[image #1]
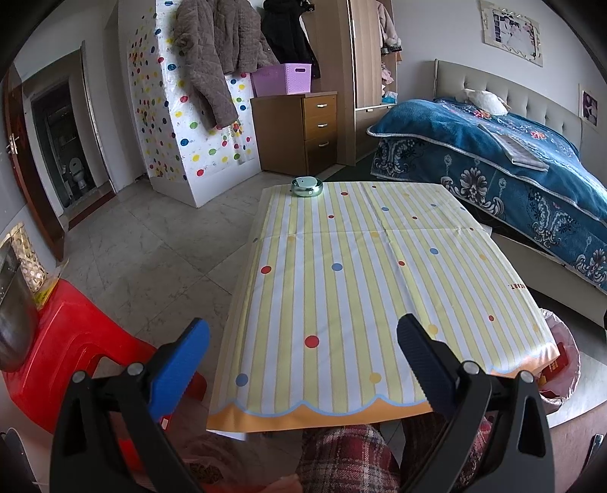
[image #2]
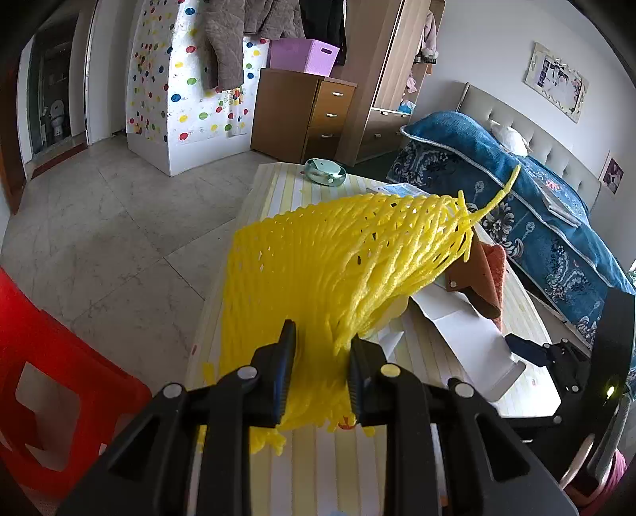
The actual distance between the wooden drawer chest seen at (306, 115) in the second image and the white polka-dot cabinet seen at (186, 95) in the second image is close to 26 inches.
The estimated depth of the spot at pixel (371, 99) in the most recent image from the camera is 49 inches.
